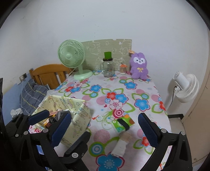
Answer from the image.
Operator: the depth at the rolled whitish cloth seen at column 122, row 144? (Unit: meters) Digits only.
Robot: 0.206
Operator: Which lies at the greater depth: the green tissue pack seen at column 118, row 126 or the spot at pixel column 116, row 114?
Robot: spot at pixel column 116, row 114
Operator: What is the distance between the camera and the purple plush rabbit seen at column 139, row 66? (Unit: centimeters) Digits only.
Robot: 52.3
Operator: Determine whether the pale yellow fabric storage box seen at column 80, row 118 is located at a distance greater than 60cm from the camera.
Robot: No.
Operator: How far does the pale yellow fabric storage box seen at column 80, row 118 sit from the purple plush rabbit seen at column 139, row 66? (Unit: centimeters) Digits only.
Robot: 50.7
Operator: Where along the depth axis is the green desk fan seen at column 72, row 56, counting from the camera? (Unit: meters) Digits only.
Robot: 0.475
